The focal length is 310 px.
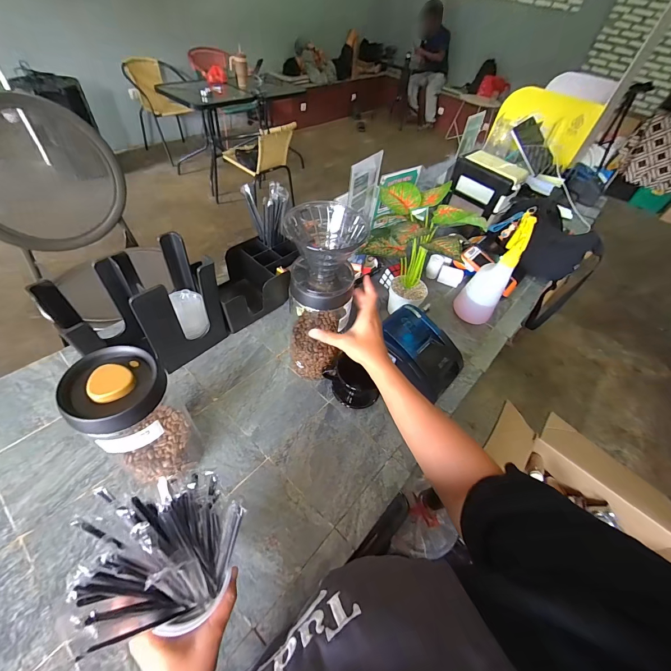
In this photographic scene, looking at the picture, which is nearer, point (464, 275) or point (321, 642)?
point (321, 642)

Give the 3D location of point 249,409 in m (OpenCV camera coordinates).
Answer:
(-0.158, 0.137, 0.580)

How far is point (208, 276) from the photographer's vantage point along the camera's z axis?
0.545 m

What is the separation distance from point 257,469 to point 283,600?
173 mm

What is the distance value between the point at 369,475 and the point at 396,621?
31.0 cm

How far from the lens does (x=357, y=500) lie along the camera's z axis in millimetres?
501

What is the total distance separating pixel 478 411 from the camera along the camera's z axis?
1636 mm

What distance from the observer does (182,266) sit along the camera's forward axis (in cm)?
60.7

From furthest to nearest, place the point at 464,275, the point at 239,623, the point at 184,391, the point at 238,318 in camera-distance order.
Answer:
1. the point at 464,275
2. the point at 238,318
3. the point at 184,391
4. the point at 239,623

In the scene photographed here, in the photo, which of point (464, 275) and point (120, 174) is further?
point (120, 174)

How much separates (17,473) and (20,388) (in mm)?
155

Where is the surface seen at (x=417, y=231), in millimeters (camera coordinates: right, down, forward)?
(154, -195, 589)

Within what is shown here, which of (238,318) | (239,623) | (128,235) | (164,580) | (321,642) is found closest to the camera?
(321,642)

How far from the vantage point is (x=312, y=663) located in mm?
219

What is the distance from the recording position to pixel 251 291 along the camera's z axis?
2.611 feet

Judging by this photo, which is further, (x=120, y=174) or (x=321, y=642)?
(x=120, y=174)

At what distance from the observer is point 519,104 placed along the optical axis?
131.3 cm

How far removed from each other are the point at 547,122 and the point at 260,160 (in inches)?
65.73

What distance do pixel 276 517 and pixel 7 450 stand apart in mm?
430

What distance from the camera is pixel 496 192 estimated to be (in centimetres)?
88.5

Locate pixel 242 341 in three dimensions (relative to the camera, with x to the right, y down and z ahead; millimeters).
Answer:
(-200, 14, 676)

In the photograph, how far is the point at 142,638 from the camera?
0.948 ft

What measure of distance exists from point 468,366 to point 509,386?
1.349 meters
